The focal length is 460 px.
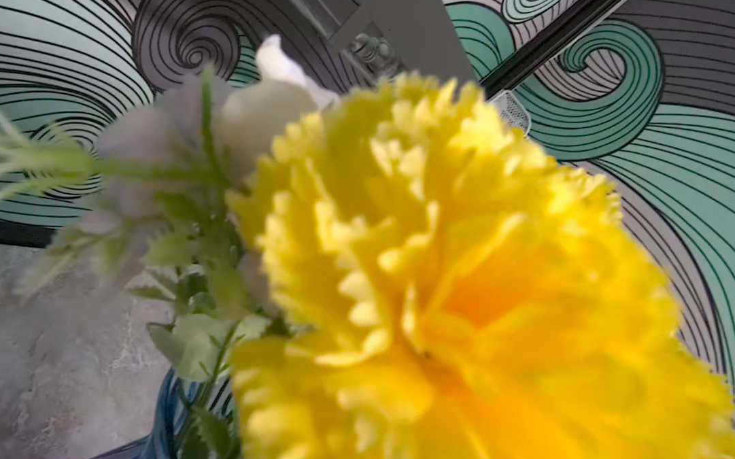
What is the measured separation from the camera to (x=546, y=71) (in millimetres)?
767

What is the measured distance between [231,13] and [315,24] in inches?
8.01

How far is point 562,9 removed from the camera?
73.2cm

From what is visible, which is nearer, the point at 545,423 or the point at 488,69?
the point at 545,423

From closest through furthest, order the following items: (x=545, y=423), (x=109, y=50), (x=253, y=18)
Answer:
(x=545, y=423)
(x=109, y=50)
(x=253, y=18)

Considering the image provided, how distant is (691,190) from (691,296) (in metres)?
0.126

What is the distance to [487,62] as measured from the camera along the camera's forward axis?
0.733 meters

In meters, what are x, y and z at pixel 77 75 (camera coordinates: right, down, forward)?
(-0.249, -0.125, 0.358)

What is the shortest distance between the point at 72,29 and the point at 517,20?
563 millimetres

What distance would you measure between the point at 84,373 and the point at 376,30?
0.358 metres

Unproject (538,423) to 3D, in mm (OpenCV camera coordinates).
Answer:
(23, 25, 68)

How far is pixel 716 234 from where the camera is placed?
678mm

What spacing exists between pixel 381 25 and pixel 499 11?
0.420m

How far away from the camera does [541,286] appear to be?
0.074 m

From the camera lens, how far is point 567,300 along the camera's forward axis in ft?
0.243

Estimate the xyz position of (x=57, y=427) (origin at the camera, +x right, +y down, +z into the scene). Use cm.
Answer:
(-25.2, 15.1, 31.8)

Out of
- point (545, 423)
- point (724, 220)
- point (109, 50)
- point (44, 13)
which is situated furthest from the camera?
point (724, 220)

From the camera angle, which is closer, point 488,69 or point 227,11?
point 227,11

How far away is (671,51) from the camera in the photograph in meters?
0.718

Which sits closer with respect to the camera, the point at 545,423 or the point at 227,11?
the point at 545,423

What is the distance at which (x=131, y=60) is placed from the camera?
0.384m

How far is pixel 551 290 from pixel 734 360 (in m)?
0.724

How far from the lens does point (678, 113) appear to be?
707 mm
